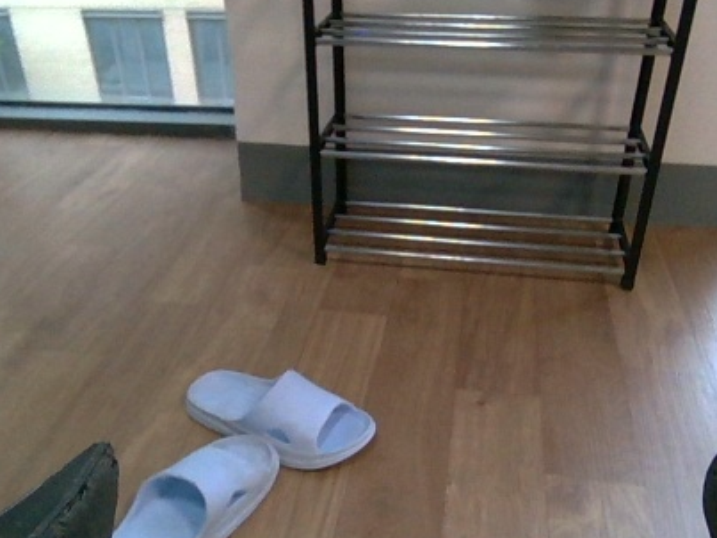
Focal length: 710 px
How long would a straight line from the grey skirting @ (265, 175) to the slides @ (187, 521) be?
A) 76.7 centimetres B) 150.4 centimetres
A
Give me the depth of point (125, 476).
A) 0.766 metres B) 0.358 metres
A
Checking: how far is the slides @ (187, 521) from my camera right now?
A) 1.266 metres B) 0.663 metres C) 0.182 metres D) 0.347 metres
B
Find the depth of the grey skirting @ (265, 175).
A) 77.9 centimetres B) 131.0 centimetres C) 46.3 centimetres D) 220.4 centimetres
B
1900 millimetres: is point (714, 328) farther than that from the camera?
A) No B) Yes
A
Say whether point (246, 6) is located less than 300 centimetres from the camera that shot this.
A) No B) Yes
B
